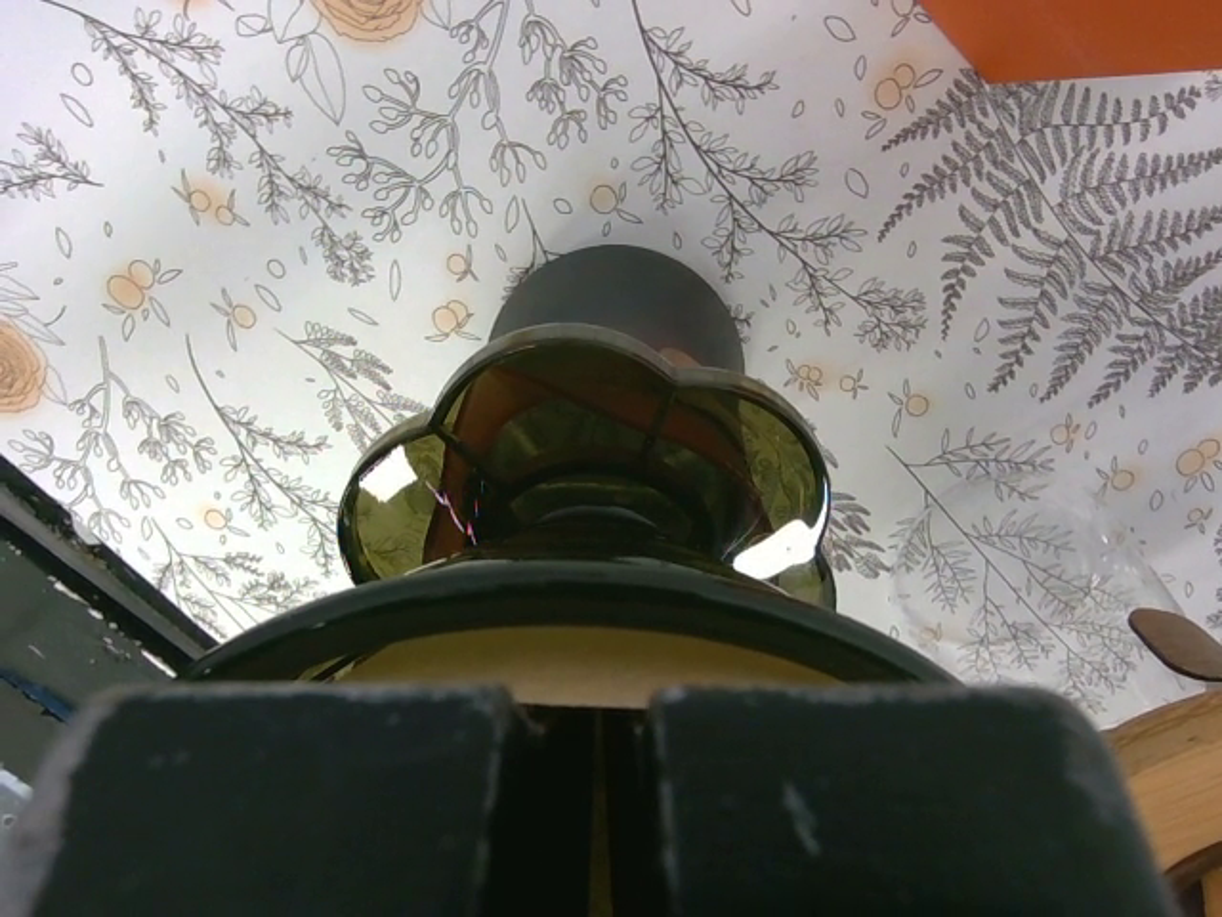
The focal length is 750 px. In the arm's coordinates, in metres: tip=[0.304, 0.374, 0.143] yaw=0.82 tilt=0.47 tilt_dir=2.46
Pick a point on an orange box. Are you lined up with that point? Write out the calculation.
Orange box: at (1016, 39)
Spot straight below the gripper: (610, 363)
Gap right in the picture ≈ 0.105 m
Gap up in the picture ≈ 0.099 m
Picture right, in the arm's axes = (cos(yaw), sin(yaw)) = (cos(0.82), sin(0.82)) = (0.682, 0.731)
Picture up, in the arm's axes = (-sin(yaw), cos(yaw)) = (-0.731, 0.682)
Move = gap right × picture right + gap up × picture up = 0.105 × (0.682, 0.731) + 0.099 × (-0.731, 0.682) = (-0.001, 0.144) m
Target = tip + move = (0.304, 0.374) + (-0.001, 0.144) = (0.303, 0.518) m
Length of the move = √((-0.001)² + 0.144²) = 0.144 m
Lined up (within 0.02 m)? 0.144 ≥ 0.02, so no
